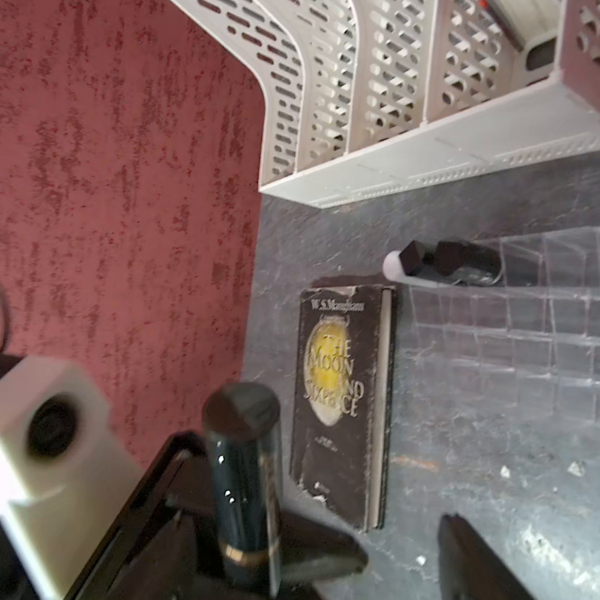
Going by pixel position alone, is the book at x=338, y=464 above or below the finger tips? above
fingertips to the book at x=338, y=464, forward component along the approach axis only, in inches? around 9.6 in
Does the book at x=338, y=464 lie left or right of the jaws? right
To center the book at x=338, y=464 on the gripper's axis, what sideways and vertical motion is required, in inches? right by 1.1 in; down by 8.9 in
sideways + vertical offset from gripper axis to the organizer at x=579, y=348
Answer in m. right by 0.167 m; down by 0.044 m
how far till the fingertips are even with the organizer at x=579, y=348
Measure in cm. around 15.6 cm
